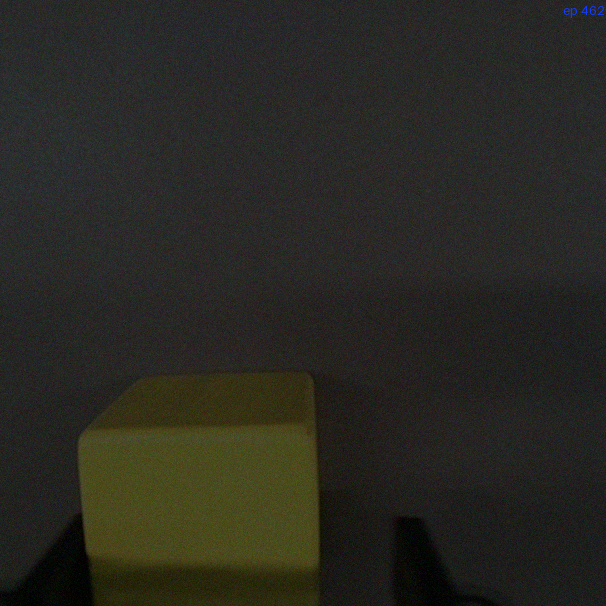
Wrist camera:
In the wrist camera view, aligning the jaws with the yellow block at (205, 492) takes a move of 1cm left and 3cm up.
